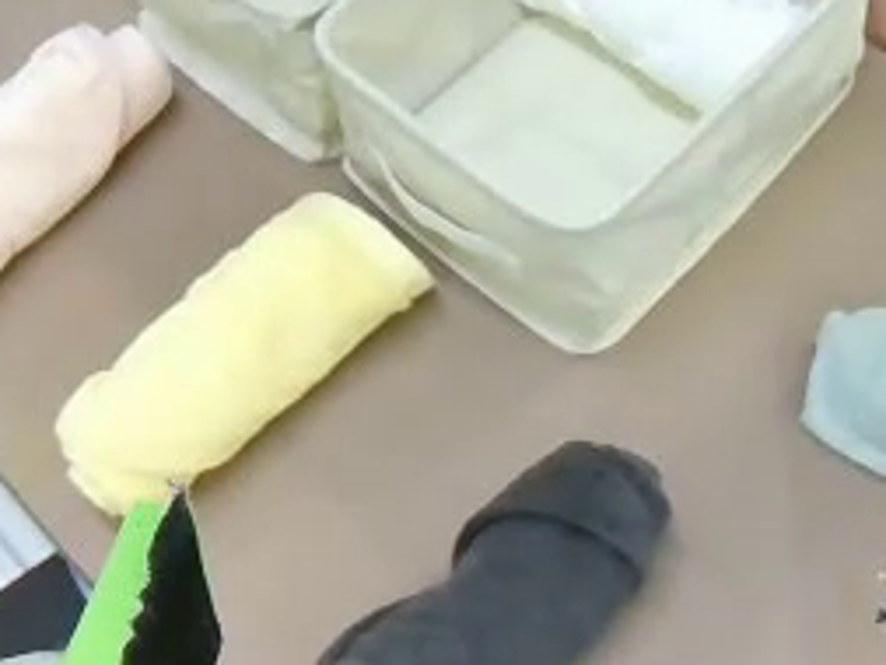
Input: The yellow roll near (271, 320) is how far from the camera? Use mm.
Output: Somewhere near 677 mm.
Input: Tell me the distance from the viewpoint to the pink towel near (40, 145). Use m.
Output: The depth is 0.761 m.
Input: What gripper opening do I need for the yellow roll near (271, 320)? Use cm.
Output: About 8.1 cm, judging by the image.
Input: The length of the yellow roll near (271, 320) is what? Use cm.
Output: I'd guess 22.4 cm.
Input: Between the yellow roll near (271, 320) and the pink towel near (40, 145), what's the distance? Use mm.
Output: Somewhere around 215 mm.
